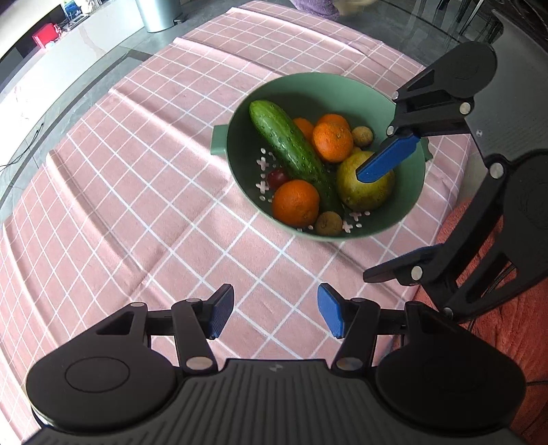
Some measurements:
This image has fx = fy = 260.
(1) Calculate the distance from the pink checked cloth at (136, 191) to pixel (331, 241). I need it in centimeters. Roughly is fine.
Solution: 25 cm
(2) Estimate the camera's range to pixel (312, 22). I need it in centimeters. Roughly is fine.
Solution: 41 cm
(3) Find the green colander bowl and give the pixel.
Solution: (407, 202)
(4) What is the range offset of pixel (425, 51) behind pixel (431, 188)? I need it in centimeters. Roughly is fine.
Solution: 75 cm
(5) Estimate the camera's range to the long cucumber. I need it in centimeters. Roughly is fine.
Solution: 24 cm
